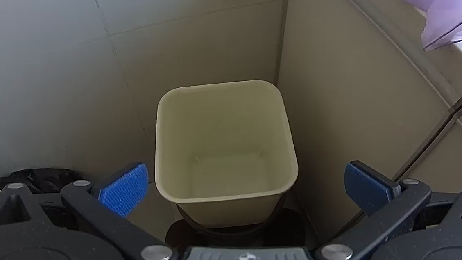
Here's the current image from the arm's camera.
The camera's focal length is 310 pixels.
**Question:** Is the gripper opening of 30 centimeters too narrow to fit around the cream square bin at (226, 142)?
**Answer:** Nope

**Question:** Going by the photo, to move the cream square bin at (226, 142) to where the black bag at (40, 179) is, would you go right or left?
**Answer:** Left

